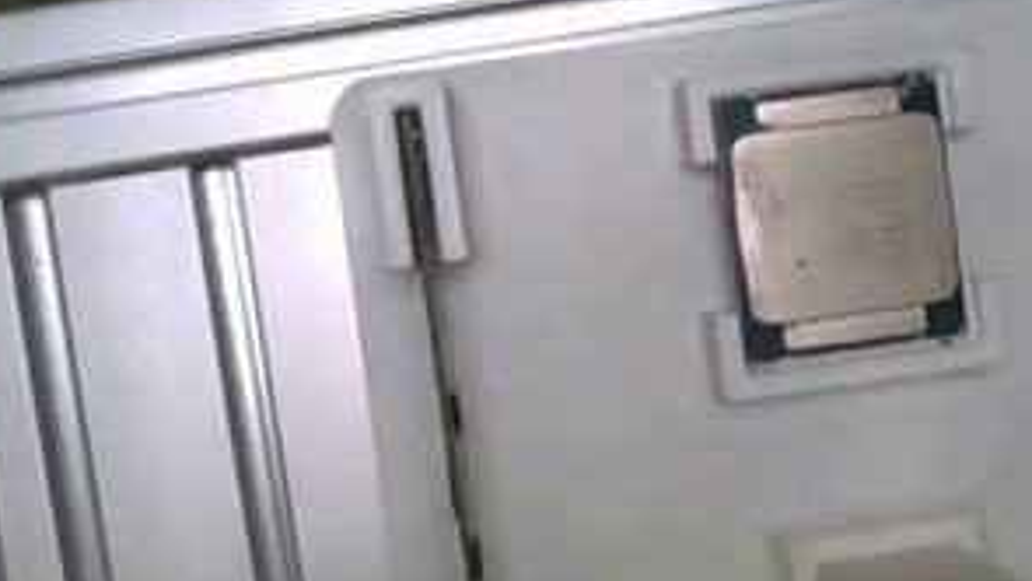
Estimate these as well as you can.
Question: With the gripper opened to 1.9cm, will the processor chip near <841, 194> fit between the fingers? Reply YES or NO.
Answer: NO

